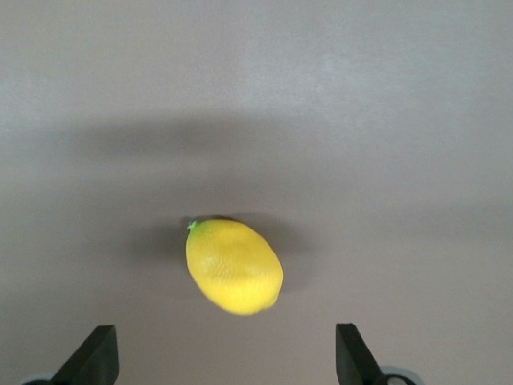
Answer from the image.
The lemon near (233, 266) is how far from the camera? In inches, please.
I'd estimate 10.5 inches.
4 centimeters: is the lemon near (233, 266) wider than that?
yes
